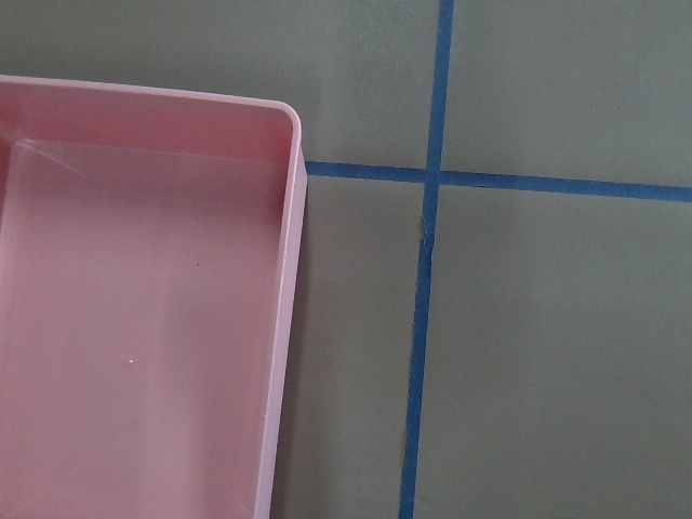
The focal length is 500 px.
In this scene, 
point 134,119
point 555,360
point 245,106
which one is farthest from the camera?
point 555,360

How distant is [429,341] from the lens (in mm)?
359

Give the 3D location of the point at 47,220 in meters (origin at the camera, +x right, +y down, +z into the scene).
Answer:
(-0.224, -0.028, 0.372)

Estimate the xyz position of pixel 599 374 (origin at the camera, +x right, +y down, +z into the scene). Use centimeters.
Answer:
(17.8, 8.2, 35.2)

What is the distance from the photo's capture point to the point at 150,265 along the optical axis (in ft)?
1.205

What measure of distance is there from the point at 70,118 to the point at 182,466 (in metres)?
0.251

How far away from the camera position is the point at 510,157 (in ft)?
1.186

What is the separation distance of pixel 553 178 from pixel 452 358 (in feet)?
0.485

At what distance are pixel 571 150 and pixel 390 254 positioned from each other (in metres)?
0.150

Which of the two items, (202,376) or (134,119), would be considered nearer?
(134,119)

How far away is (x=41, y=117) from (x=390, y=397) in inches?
11.91

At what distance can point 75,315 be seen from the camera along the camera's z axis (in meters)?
0.368

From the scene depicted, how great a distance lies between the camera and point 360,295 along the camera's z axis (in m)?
0.362

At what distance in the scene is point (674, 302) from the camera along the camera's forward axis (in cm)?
35.2

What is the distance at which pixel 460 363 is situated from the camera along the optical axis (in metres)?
0.357

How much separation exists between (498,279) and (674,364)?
13.5 cm

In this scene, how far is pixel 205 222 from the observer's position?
1.203ft

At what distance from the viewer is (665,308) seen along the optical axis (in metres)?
0.352

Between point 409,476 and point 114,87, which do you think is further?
point 409,476

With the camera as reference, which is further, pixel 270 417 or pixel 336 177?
pixel 336 177

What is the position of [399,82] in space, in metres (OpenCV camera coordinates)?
(0.038, -0.129, 0.367)

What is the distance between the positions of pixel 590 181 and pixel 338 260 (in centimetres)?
18.9

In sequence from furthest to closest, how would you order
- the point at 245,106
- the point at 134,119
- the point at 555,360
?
the point at 555,360
the point at 134,119
the point at 245,106
